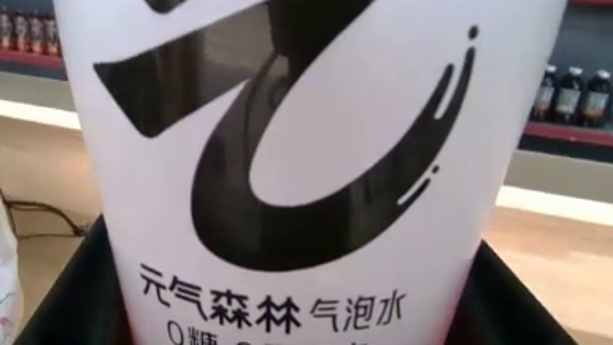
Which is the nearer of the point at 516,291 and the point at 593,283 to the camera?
the point at 516,291

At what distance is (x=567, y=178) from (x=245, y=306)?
47.5cm

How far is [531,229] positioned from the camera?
0.528 meters

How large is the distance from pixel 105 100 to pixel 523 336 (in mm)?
73

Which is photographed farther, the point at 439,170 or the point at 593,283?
the point at 593,283

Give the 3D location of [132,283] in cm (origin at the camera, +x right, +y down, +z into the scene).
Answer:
(-2.7, 1.7, 7.7)

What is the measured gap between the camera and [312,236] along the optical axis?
66mm

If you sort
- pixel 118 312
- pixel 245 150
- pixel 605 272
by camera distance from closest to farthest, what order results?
1. pixel 245 150
2. pixel 118 312
3. pixel 605 272

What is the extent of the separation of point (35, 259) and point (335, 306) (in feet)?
1.906

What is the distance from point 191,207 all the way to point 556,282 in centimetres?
54.9

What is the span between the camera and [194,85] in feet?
0.188

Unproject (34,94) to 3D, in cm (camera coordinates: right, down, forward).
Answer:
(-31.9, -9.3, 58.3)

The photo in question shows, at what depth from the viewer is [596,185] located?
0.478 m

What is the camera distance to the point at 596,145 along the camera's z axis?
1815mm

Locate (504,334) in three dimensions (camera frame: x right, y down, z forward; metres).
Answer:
(0.032, 0.027, 0.088)

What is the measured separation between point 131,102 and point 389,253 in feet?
0.125

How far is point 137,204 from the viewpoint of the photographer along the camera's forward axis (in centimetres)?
6.7

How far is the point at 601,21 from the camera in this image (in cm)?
186.7

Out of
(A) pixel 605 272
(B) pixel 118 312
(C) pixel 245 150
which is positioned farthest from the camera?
(A) pixel 605 272

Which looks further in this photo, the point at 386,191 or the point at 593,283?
the point at 593,283

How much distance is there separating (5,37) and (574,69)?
197.4cm

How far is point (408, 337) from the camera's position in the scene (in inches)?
3.16

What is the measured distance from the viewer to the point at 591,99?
1.788 meters
